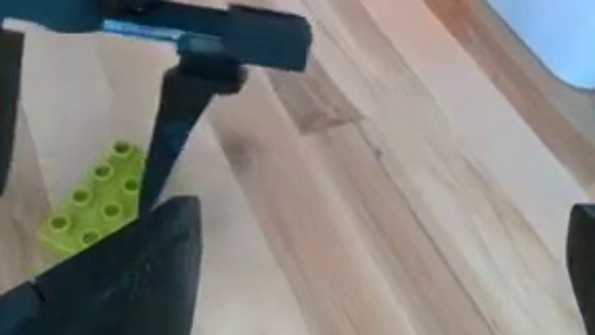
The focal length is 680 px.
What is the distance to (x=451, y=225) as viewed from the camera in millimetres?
344

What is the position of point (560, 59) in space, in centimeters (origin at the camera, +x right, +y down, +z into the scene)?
(16.4, -6.7, 41.5)

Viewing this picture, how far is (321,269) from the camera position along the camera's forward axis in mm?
319

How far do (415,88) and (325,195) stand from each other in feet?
0.329

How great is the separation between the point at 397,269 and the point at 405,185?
0.051 m

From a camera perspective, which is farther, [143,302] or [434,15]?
[434,15]

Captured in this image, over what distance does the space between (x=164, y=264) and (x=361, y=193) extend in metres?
0.264

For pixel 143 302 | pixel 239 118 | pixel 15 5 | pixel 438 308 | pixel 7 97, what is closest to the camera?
pixel 143 302

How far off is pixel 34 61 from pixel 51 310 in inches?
13.33

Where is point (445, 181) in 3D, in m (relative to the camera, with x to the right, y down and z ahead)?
(0.079, 0.007, 0.361)

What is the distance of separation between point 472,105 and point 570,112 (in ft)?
0.207

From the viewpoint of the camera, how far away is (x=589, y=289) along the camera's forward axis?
99 mm

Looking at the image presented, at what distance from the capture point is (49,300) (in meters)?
0.073

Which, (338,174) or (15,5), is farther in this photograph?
(338,174)

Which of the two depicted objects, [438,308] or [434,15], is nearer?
[438,308]

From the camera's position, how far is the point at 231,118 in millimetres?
370

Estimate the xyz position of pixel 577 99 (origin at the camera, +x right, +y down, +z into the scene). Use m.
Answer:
(0.174, -0.042, 0.415)

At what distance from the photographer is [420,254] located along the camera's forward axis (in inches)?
13.01

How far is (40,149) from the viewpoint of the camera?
342 mm

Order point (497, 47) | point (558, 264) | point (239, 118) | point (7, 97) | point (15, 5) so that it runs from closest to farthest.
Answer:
1. point (15, 5)
2. point (7, 97)
3. point (558, 264)
4. point (239, 118)
5. point (497, 47)

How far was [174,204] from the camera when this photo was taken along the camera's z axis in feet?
0.345

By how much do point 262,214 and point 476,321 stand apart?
0.111 meters

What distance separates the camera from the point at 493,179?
366 millimetres
